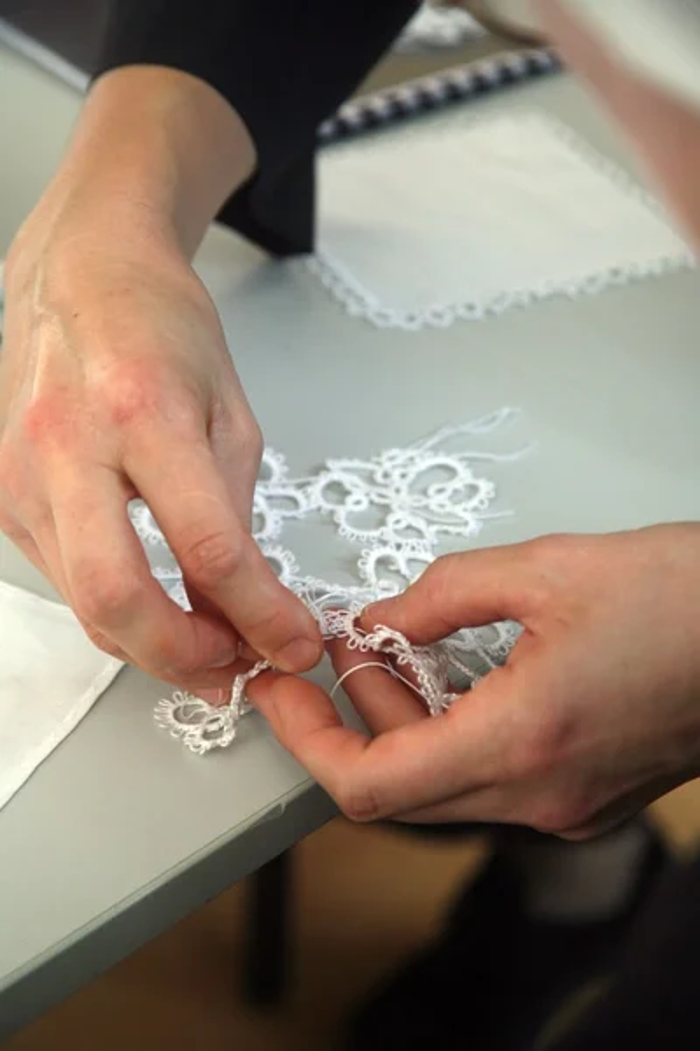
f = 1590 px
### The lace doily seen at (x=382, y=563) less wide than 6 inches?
Yes.

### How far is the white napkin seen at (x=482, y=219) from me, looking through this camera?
27 inches.

